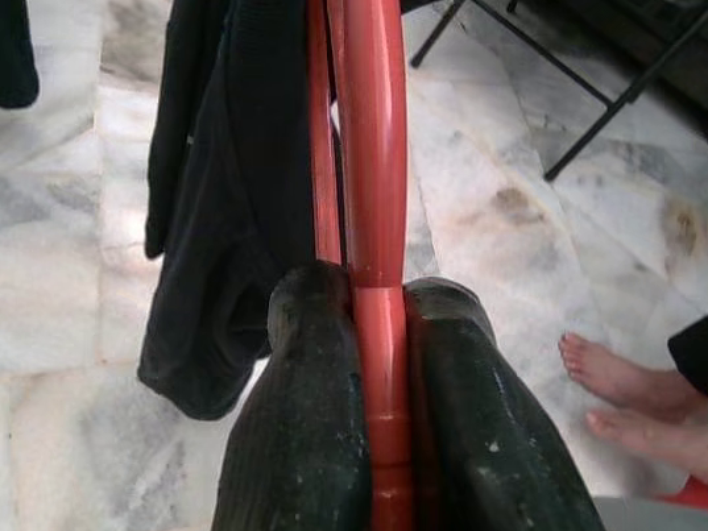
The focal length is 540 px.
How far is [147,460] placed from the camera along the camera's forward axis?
0.72 m

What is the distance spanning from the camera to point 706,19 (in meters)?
1.04

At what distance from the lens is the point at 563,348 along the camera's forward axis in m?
1.00

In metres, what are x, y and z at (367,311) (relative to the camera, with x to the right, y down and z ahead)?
(0.002, 0.007, 0.079)

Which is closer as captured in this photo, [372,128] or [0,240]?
[372,128]

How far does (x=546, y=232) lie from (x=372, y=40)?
1.11m

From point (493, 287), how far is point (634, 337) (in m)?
0.31

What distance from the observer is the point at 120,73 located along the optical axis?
1012mm

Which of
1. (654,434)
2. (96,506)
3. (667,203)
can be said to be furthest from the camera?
(667,203)

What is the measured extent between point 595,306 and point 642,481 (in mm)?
324

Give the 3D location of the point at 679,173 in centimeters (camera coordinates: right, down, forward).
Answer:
(78.9, -22.4, 132.8)

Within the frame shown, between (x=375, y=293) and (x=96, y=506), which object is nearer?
(x=375, y=293)

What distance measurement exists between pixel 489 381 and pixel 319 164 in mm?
77

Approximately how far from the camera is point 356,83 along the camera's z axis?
0.258 feet

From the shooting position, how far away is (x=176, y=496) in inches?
28.13

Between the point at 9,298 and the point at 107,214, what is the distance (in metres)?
0.20

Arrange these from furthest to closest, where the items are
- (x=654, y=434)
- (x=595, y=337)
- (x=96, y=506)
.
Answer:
(x=595, y=337), (x=654, y=434), (x=96, y=506)

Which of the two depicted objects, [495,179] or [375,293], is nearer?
[375,293]

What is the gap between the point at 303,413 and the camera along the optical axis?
5.9 centimetres

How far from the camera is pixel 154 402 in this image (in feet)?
2.48

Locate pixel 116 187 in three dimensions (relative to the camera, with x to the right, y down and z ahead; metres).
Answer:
(-0.407, -0.133, 0.894)

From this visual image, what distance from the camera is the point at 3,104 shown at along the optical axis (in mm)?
786

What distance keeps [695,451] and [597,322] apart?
1.008ft
